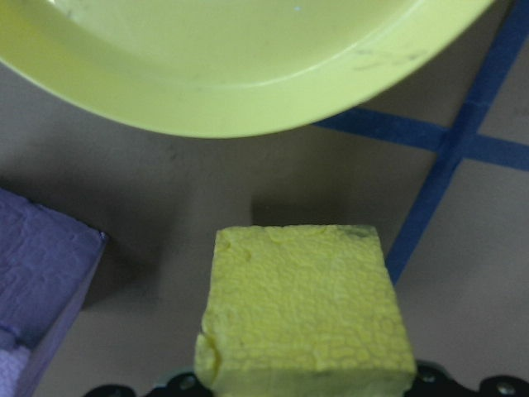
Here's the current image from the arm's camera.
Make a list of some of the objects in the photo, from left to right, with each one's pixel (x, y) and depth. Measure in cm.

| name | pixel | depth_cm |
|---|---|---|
| purple foam block | [49, 259] | 14.6 |
| yellow plate | [189, 68] | 12.5 |

